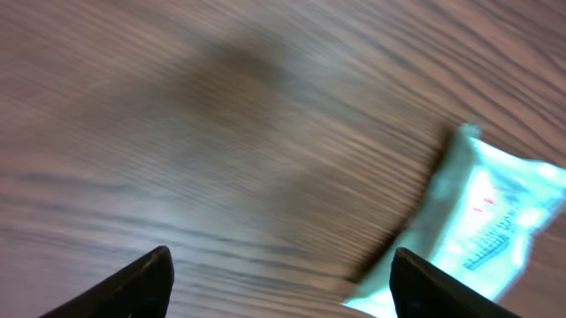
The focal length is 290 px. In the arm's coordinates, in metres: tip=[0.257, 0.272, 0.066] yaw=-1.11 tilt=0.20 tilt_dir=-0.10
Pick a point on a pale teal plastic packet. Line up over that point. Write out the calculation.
Pale teal plastic packet: at (496, 193)
Going straight down, the gripper lands at: (266, 185)
Offset right in the image ≈ 0.143 m
Offset up in the image ≈ -0.009 m
Image right, in the arm's axes = (cos(yaw), sin(yaw)) = (cos(-1.11), sin(-1.11)) = (0.445, -0.896)
Image up, in the arm's axes = (-sin(yaw), cos(yaw)) = (0.896, 0.445)
Move = offset right × image right + offset up × image up = 0.143 × (0.445, -0.896) + (-0.009) × (0.896, 0.445) = (0.056, -0.132) m
Target = tip + move = (0.257, 0.272) + (0.056, -0.132) = (0.313, 0.140) m
Distance to move = √(0.056² + (-0.132)²) = 0.143 m
Lined up before the move (within 0.02 m)? 0.143 ≥ 0.02, so no
